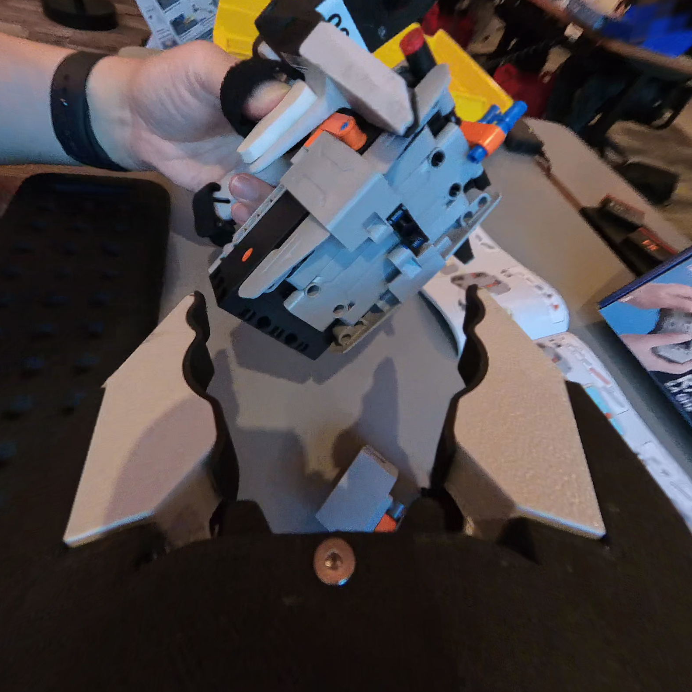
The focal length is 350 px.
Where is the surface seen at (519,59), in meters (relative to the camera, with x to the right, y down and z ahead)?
(1.213, -2.033, 2.336)

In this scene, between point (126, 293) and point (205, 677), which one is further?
point (126, 293)

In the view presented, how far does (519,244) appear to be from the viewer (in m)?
0.39

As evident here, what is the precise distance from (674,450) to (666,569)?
1.004 feet

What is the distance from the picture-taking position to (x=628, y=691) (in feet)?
0.14

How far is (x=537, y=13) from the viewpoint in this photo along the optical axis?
6.344 ft

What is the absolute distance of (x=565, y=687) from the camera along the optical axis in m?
0.04

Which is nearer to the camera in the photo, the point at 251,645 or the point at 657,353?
the point at 251,645

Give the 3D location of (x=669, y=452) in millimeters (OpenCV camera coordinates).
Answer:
(243, 78, 281)

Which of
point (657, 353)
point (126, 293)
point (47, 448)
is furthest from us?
point (657, 353)

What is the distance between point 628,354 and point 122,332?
1.343 ft

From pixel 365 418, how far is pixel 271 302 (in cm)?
11.9

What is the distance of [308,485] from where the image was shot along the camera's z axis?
202 mm

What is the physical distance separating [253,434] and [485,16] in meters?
4.60

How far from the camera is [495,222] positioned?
0.40 metres

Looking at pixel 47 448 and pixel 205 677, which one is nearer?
pixel 205 677

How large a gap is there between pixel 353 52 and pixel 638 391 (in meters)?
0.34

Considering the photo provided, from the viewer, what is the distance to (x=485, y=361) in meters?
0.09

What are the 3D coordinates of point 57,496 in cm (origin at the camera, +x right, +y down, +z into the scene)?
(-5.1, 2.6, 6.4)

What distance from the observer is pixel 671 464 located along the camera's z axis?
0.897 ft

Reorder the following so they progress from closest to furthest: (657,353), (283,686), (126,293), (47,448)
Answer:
(283,686), (47,448), (126,293), (657,353)

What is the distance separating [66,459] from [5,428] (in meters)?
0.14

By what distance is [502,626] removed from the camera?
4.8 centimetres
